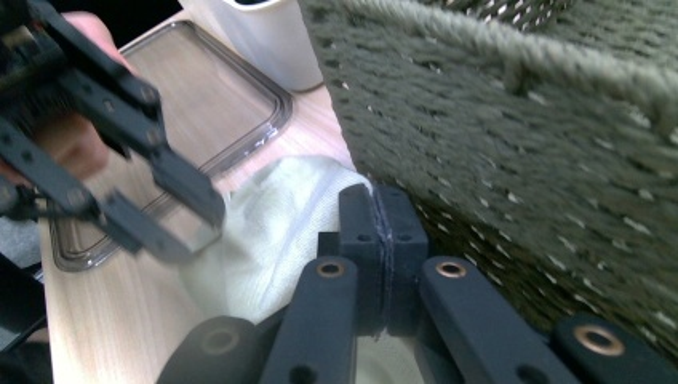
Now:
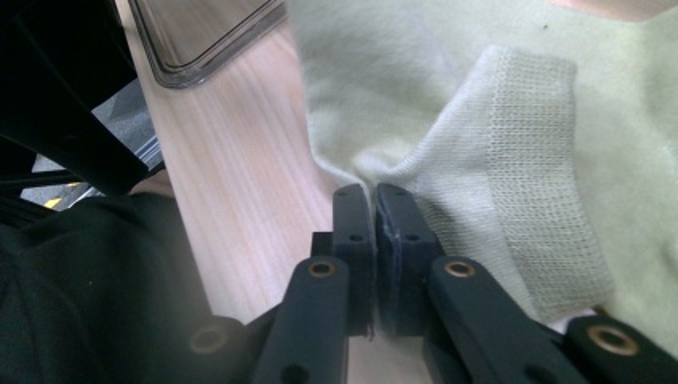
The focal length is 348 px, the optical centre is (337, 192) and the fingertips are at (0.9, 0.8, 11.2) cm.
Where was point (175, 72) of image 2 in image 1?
[74, 258]
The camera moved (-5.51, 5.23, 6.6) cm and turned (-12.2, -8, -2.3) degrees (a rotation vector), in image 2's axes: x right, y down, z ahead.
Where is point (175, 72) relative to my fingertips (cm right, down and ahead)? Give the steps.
In image 1: (74, 258)
Lens distortion: small
Corrected for the turn = (74, 258) rotated by (12.2, 8, 2.3) degrees = (146, 172)
Parallax in y = 172 - 72 = 100 px
Pixels from centre = 172 - 192 = -20 px
Depth = (focal length × move down - pixels from centre × move ahead) / parallax = (348 × 5.23 - (-20) × 6.6) / 100 = (1820.04 - (-132)) / 100 = 1952.04 / 100 = 19.5 cm
Right of the camera = (x - centre x) × depth / focal length = (175 - 337) × 19.5 / 348 = -9.1 cm
Down from the camera = (y - centre y) × depth / focal length = (72 - 192) × 19.5 / 348 = -6.7 cm
From the fingertips = (right, down, depth) - fingertips = (-9.1, -6.7, 19.5) - (0.9, 0.8, 11.2) = (-10.0, -7.5, 8.3) cm
Between the fingers? no
